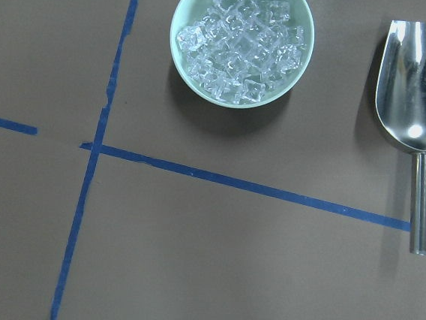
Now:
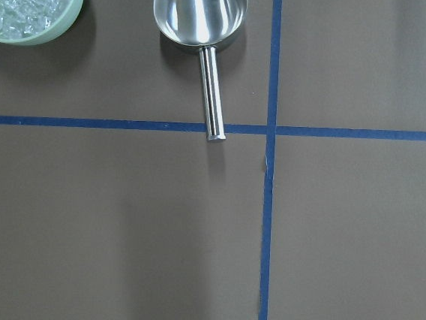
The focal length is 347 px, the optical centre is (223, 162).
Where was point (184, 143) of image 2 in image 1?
[360, 232]
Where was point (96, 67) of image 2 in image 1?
[283, 134]
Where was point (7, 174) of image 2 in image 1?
[169, 224]
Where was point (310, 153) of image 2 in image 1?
out of view
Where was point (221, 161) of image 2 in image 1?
[394, 259]
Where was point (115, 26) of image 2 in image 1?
[312, 96]
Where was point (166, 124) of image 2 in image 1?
[345, 208]
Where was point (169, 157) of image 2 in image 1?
[341, 243]
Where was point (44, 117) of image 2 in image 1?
[218, 174]
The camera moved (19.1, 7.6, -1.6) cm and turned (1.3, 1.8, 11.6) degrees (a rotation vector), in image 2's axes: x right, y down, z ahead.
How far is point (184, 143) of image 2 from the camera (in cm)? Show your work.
Same point in image 1: (360, 232)
Lens distortion: small
With the camera's turn undone = (360, 232) rotated by (-1.3, -1.8, -11.6) degrees = (360, 212)
Disparity in x = 360 − 184 = 176 px
Pixels from centre = 360 − 223 = 137 px
Depth = (focal length × move right − pixels from centre × move ahead) / disparity = (347 × 19.1 − 137 × (-1.6)) / 176 = (6627.7 − (-219.2)) / 176 = 6846.9 / 176 = 38.9 cm
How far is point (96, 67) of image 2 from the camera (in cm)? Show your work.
Same point in image 1: (283, 134)
Lens distortion: small
With the camera's turn undone = (283, 134) rotated by (-1.3, -1.8, -11.6) degrees = (266, 132)
Disparity in x = 266 − 96 = 170 px
Pixels from centre = 266 − 223 = 43 px
Depth = (focal length × move right − pixels from centre × move ahead) / disparity = (347 × 19.1 − 43 × (-1.6)) / 170 = (6627.7 − (-68.8)) / 170 = 6696.5 / 170 = 39.4 cm
